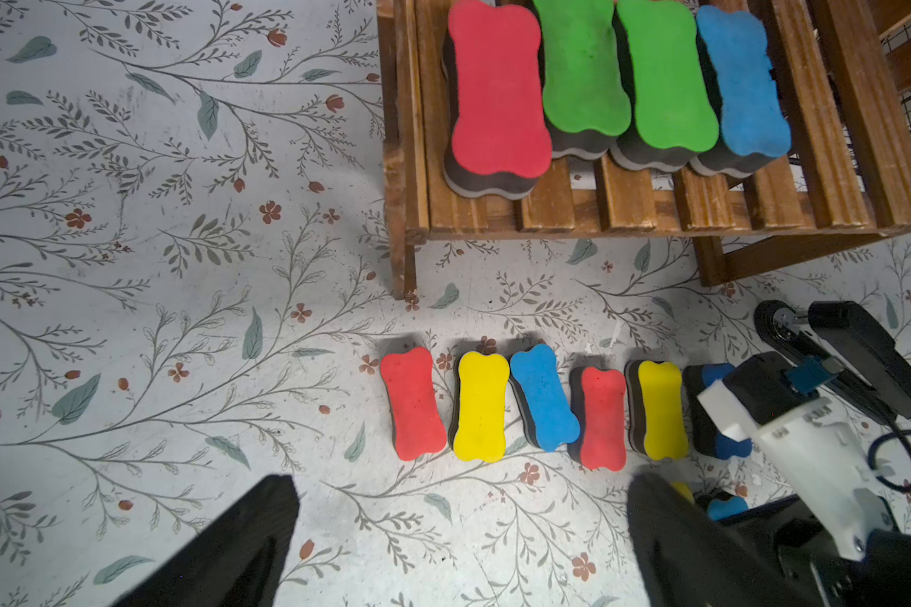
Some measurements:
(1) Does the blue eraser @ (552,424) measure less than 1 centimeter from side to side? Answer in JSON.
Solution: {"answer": false}
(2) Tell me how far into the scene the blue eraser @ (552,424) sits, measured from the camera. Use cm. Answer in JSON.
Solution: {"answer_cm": 26.3}
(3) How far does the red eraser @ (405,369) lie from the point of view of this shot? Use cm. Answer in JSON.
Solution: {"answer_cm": 25.1}
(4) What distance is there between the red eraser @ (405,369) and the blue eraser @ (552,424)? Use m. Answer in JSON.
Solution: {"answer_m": 0.116}
